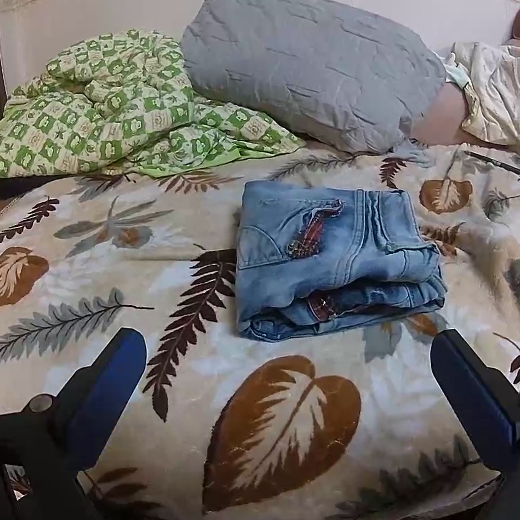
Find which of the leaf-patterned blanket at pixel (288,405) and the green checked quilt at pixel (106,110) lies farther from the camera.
the green checked quilt
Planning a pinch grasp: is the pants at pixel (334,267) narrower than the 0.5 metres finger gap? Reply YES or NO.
YES
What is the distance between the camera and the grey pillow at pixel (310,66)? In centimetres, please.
around 62.6 centimetres
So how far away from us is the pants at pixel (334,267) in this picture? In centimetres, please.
around 28.5 centimetres
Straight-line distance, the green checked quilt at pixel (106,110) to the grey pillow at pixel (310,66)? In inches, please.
around 16.8 inches
